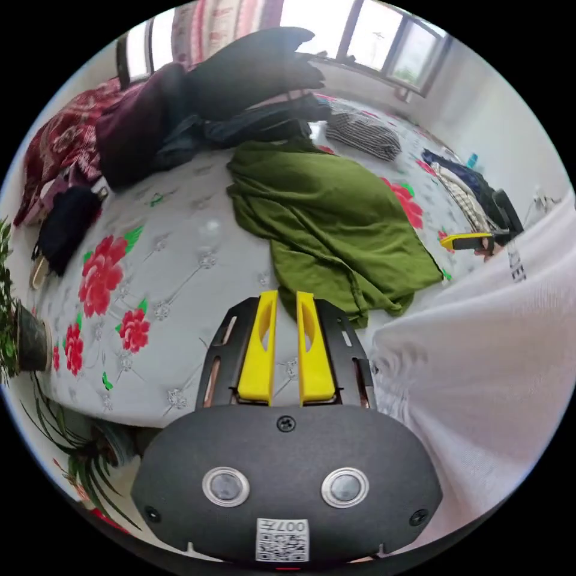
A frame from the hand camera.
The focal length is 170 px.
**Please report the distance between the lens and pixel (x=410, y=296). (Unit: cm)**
27.4

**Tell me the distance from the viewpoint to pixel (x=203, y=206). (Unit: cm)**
30.1

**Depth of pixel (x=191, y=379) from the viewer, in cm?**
20.5

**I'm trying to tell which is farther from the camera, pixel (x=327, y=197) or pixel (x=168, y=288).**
pixel (x=327, y=197)

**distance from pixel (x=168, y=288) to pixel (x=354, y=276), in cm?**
31.3

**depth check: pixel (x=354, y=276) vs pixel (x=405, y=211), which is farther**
pixel (x=405, y=211)

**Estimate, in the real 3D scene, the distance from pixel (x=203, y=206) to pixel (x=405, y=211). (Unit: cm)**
49.1

